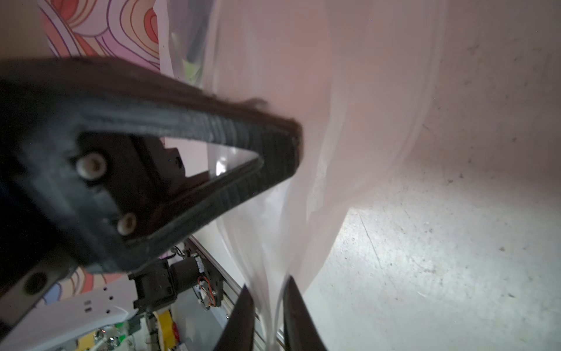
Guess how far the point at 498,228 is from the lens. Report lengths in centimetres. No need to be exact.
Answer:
12cm.
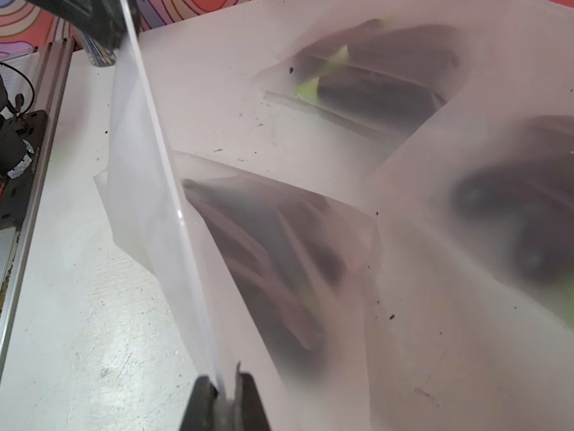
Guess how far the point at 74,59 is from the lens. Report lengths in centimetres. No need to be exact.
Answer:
57cm.
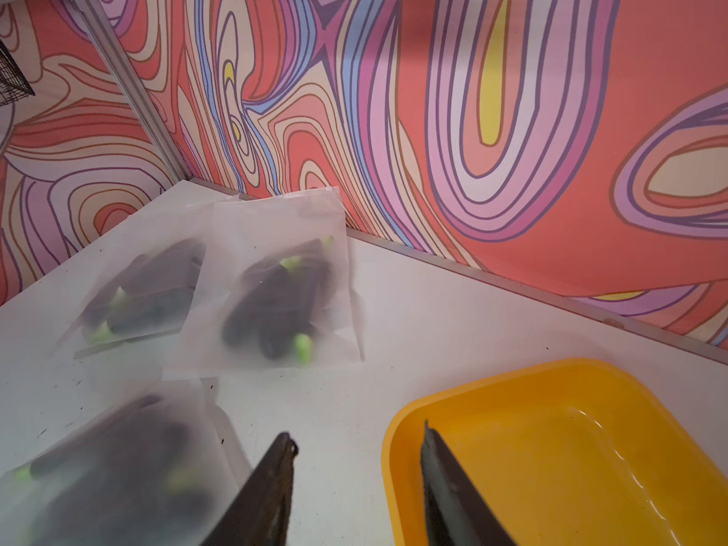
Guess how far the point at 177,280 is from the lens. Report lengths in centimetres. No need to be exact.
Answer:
47cm.
